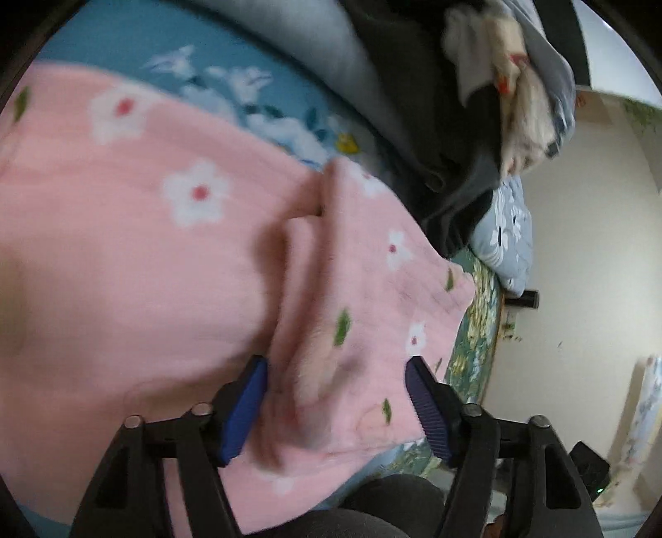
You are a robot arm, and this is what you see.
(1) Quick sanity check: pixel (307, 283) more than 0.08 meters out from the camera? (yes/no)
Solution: Yes.
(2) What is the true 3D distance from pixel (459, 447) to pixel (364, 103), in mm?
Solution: It comes to 217 millimeters.
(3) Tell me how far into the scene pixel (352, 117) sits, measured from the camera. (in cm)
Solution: That's 18.4 centimeters.
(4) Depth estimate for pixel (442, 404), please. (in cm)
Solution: Its depth is about 8.0 centimeters.
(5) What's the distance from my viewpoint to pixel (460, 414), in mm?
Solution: 73 millimeters or so.
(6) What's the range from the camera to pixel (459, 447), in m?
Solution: I'd say 0.061 meters.
